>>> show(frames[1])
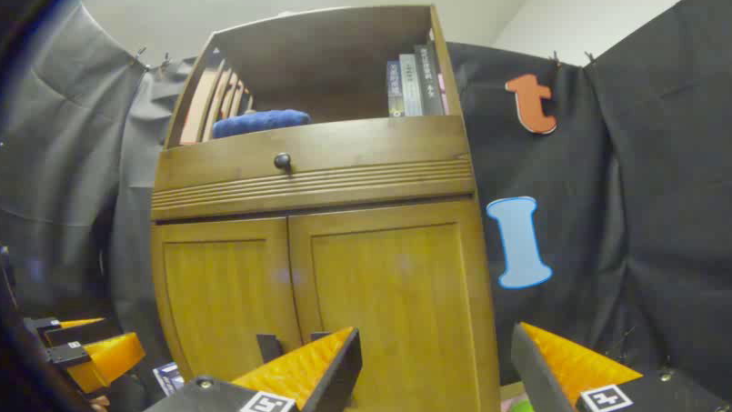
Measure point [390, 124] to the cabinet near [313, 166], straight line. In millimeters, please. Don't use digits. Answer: One hundred thirty-nine millimetres.
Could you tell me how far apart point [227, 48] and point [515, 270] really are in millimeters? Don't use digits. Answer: One thousand one hundred fifteen millimetres.
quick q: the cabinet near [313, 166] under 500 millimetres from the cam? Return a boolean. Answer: True
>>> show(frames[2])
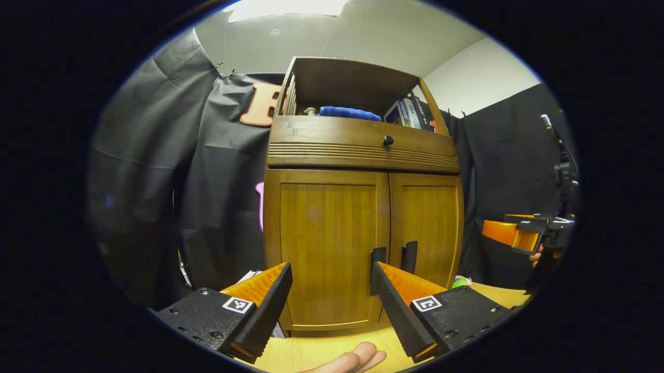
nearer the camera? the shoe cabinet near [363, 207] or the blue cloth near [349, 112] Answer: The shoe cabinet.
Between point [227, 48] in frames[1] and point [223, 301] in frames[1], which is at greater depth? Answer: Point [227, 48] in frames[1].
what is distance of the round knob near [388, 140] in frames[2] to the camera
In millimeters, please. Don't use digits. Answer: Three hundred sixty-two millimetres.
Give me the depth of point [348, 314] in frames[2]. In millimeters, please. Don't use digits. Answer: Three hundred thirteen millimetres.
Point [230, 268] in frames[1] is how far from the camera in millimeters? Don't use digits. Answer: Three hundred ninety-three millimetres.
